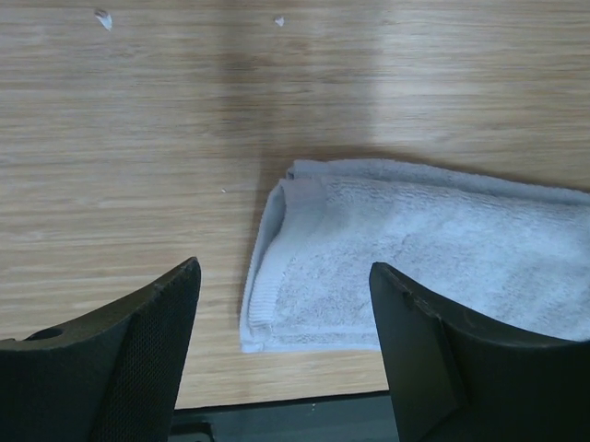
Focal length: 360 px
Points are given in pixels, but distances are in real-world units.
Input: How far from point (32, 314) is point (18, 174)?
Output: Estimated: 9.4cm.
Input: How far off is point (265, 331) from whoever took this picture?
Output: It's roughly 21.5cm from the lens.
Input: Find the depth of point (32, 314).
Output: The camera is 21.1cm from point (32, 314).
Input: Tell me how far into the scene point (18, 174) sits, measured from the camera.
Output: About 16.4cm from the camera.
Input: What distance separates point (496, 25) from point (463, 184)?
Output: Approximately 7.2cm.
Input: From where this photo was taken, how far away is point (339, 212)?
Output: 17.1cm or so.
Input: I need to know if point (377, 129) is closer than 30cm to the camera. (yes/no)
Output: Yes.
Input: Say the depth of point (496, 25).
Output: Looks like 15.1cm.
